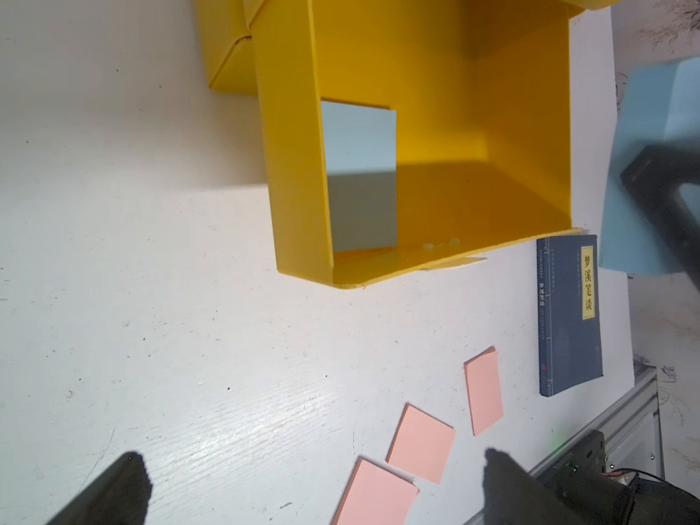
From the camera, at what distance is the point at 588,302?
530 millimetres

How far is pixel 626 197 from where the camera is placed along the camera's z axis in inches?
6.19

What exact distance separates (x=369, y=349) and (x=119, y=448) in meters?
0.195

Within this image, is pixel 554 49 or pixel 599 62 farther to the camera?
pixel 599 62

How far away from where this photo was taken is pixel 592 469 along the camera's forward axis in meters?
0.542

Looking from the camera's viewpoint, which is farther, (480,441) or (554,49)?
(480,441)

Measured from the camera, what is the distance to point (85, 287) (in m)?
0.205

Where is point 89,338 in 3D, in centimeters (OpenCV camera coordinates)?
(-15.4, 4.2, 20.7)

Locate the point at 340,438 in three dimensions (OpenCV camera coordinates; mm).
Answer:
(-9, 138, 310)

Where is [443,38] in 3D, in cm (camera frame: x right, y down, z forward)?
(6.1, -13.9, 24.9)

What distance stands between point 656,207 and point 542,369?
37.7 centimetres

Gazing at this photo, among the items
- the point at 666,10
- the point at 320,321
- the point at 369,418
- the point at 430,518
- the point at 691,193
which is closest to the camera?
the point at 691,193

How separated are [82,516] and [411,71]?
0.820 ft

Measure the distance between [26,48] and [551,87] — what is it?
0.310 metres

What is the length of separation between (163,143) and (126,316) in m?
0.105

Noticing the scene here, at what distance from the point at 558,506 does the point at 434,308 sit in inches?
11.69

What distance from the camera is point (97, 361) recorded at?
209 millimetres

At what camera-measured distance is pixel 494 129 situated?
0.277m

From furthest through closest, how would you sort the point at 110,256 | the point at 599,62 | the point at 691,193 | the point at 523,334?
the point at 599,62
the point at 523,334
the point at 110,256
the point at 691,193

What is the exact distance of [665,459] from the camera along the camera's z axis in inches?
28.01

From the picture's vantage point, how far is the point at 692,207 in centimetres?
15.2

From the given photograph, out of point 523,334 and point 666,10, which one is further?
point 666,10

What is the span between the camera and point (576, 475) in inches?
19.55
